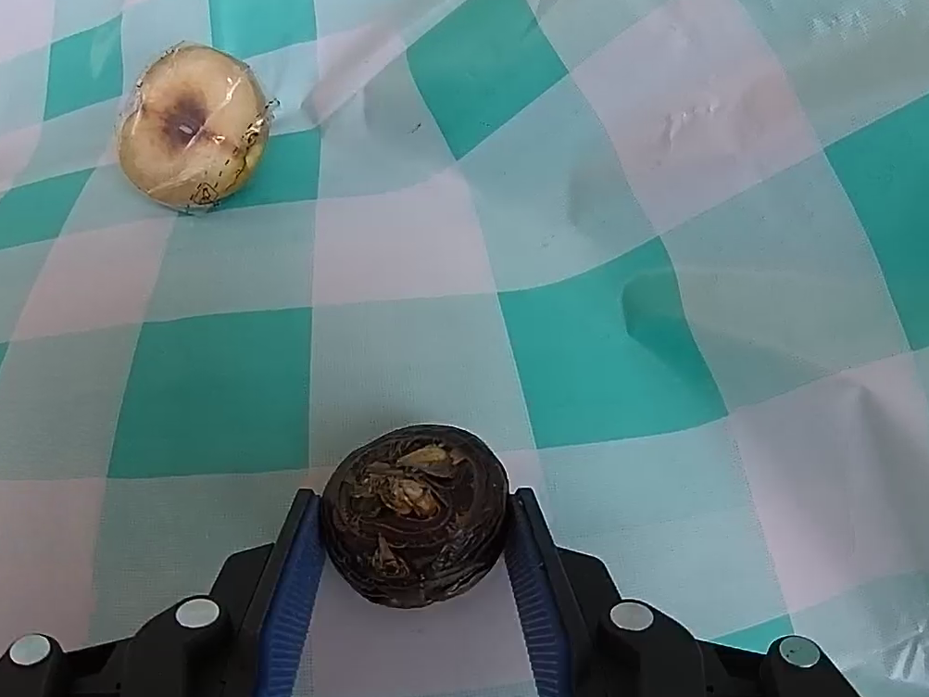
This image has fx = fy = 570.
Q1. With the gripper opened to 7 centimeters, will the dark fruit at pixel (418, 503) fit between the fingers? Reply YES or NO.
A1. YES

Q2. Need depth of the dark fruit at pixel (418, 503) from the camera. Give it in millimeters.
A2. 107 millimeters

